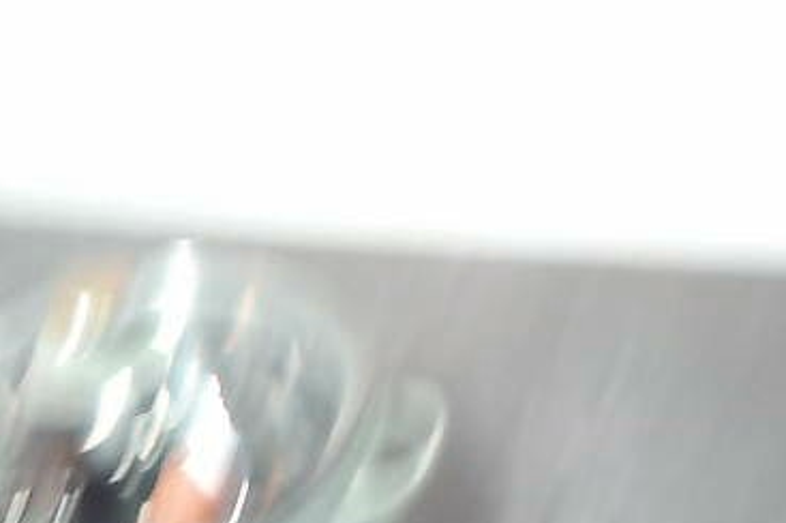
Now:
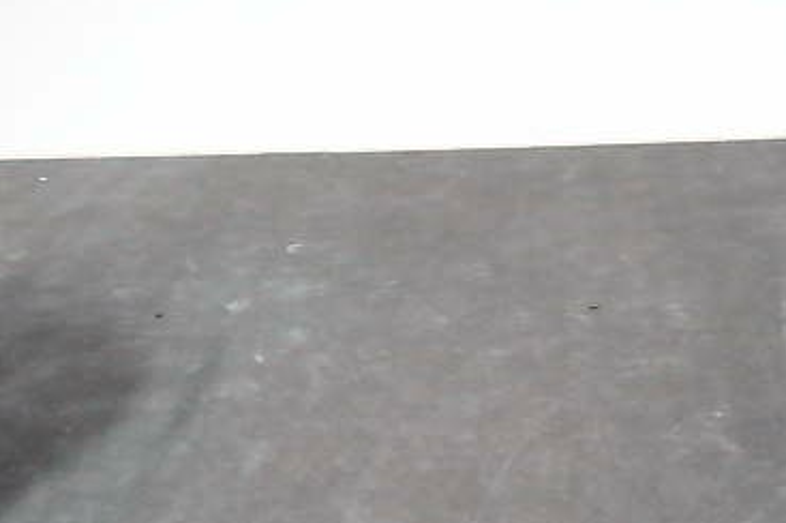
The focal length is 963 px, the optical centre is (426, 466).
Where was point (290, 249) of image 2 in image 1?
[617, 366]
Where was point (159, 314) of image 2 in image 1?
[510, 433]
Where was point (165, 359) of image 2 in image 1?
[517, 488]
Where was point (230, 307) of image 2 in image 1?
[567, 434]
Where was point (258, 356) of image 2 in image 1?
[590, 497]
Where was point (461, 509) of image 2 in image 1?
out of view
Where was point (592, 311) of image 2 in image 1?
out of view
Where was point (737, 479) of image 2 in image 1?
out of view
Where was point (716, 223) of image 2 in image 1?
out of view
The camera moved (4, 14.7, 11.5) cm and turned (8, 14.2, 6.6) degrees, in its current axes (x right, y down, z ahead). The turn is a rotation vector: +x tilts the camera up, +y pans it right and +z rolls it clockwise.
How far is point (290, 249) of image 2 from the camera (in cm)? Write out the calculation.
In image 1: (617, 366)
Lens distortion: small
With the camera's turn undone = (617, 366) rotated by (-8, -14.2, -6.6) degrees = (371, 495)
Parallax in y = 495 - 249 = 246 px
Pixels from centre = 495 - 466 = 29 px
Depth = (focal length × move down - pixels from centre × move ahead) / parallax = (963 × 14.7 - 29 × 11.5) / 246 = (14156.1 - 333.5) / 246 = 13822.6 / 246 = 56.2 cm
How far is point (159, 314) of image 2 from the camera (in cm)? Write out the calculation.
In image 1: (510, 433)
Lens distortion: small
With the camera's turn undone = (510, 433) rotated by (-8, -14.2, -6.6) degrees = (273, 573)
Parallax in y = 573 - 314 = 259 px
Pixels from centre = 573 - 466 = 107 px
Depth = (focal length × move down - pixels from centre × move ahead) / parallax = (963 × 14.7 - 107 × 11.5) / 259 = (14156.1 - 1230.5) / 259 = 12925.6 / 259 = 49.9 cm
